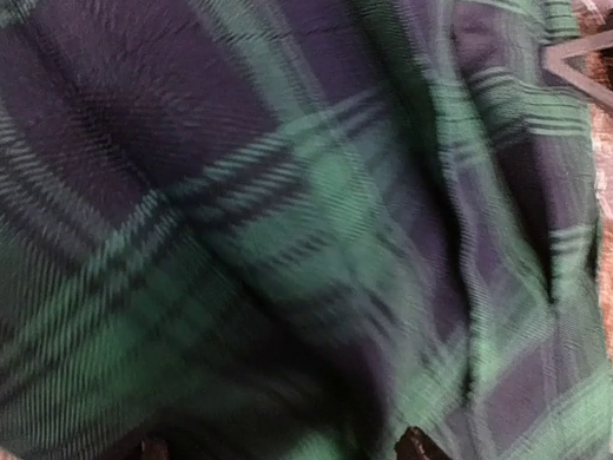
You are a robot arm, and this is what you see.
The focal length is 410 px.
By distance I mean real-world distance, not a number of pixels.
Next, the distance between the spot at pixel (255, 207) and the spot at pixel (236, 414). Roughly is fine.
~59 millimeters
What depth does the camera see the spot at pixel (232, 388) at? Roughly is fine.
~107 millimeters
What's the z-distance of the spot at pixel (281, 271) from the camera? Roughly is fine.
~109 millimeters
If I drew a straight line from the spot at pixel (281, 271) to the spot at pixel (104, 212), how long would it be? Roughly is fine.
~50 millimeters
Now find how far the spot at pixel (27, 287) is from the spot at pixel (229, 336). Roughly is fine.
~58 millimeters
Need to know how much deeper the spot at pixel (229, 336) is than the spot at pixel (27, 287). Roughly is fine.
~23 millimeters
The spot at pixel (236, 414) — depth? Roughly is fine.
~105 millimeters
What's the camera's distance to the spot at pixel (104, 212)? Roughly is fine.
~96 millimeters
